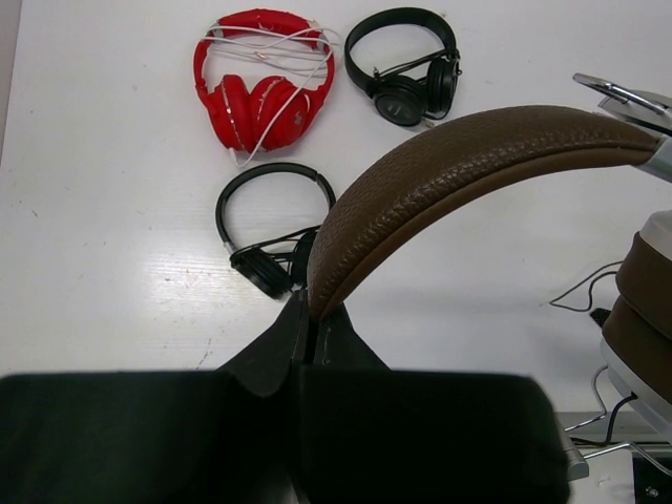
If a robot cleared objects in order of distance from the camera, nearest first, would the earcup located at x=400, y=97 be cleared before the brown headband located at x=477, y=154?
no
With x increasing rightward, is the step dx from the brown headband to the image centre positive?
no
Should the camera pan left to bring the brown headband to the centre of the shot?
no
